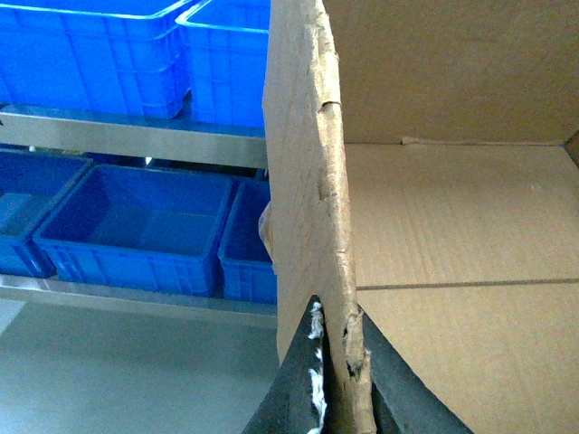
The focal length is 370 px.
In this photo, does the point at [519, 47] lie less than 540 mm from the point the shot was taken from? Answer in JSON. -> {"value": true}
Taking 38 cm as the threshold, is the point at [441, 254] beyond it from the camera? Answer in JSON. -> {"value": false}
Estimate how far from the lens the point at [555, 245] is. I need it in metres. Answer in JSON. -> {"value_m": 0.317}
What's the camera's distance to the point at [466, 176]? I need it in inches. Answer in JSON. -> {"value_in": 13.5}
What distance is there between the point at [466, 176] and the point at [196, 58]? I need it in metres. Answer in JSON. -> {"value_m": 0.453}
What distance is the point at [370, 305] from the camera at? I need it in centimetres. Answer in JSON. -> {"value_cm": 26.8}
